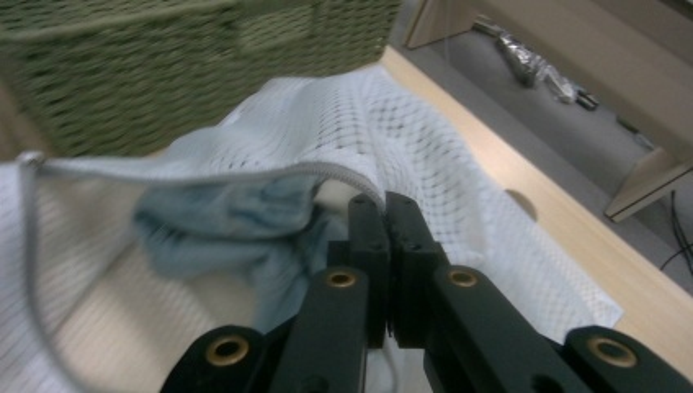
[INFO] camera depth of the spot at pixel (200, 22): 10.1 in
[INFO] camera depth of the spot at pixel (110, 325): 8.8 in
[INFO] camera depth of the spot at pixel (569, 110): 74.1 in
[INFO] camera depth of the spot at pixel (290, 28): 12.5 in
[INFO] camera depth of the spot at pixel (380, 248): 3.2 in
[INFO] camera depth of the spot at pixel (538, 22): 53.4 in
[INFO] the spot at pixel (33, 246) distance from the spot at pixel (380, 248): 9.5 in
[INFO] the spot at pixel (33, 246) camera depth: 8.5 in
